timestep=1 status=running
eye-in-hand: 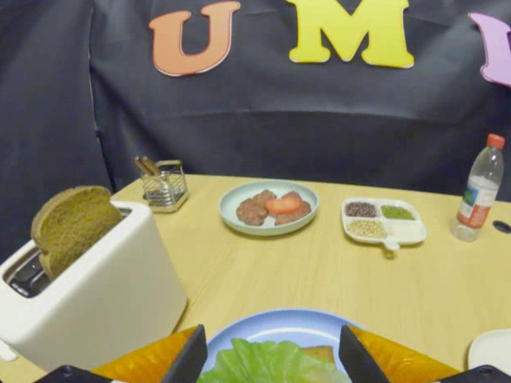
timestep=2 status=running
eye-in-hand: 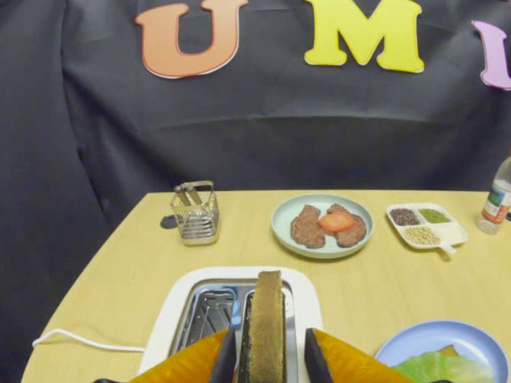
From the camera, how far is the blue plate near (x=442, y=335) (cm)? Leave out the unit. 22.9
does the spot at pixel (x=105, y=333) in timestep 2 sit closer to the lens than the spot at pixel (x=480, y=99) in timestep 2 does Yep.
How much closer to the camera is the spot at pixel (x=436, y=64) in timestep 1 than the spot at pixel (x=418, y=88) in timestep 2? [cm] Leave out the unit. 8.1
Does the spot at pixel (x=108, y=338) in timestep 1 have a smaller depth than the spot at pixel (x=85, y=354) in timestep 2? Yep.
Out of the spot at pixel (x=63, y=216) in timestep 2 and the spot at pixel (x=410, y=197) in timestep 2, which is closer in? spot at pixel (x=410, y=197) in timestep 2
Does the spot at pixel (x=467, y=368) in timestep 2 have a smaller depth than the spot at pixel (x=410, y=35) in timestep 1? Yep.
